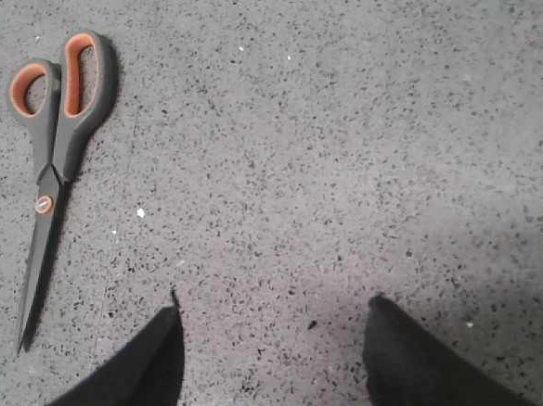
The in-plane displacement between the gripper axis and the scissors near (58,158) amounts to 12.8cm to the left and 0.6cm up.
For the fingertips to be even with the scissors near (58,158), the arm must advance 16.9cm.
